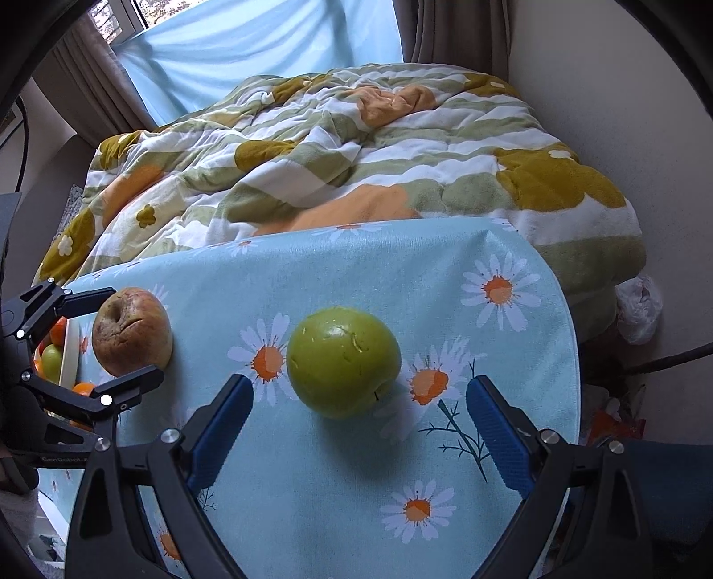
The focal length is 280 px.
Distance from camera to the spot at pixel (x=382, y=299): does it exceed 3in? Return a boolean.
True
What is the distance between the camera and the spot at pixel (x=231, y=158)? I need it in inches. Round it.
It's roughly 20in from the lens.
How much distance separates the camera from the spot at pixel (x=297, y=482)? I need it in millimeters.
The spot at pixel (x=297, y=482) sits about 133mm away.
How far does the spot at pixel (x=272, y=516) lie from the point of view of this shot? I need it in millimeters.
125mm, roughly.
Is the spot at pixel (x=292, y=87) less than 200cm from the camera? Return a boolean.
True
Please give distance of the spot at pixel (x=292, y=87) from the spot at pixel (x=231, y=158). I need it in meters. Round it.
Around 0.46m.
